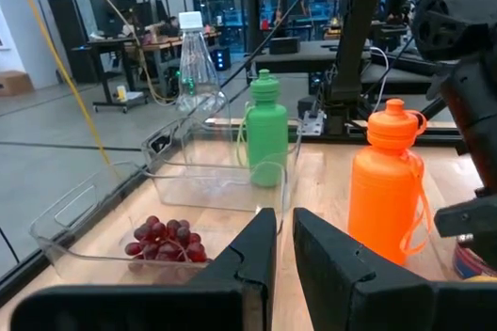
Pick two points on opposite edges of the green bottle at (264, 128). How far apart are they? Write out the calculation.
Real span ~ 6.7 cm
Edge pixels: (247, 128), (287, 128)
Span in the image = 287 - 247 = 40 px
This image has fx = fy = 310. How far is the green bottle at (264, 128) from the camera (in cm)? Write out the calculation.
Depth = focal length * real span / span in the image = 310 * 6.7 / 40 = 51.9 cm
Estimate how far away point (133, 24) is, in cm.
405.1
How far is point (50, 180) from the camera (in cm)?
252.3
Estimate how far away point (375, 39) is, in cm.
293.2
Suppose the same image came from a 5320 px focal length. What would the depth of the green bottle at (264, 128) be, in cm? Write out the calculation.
Depth = focal length * real span / span in the image = 5320 * 6.7 / 40 = 891.1 cm
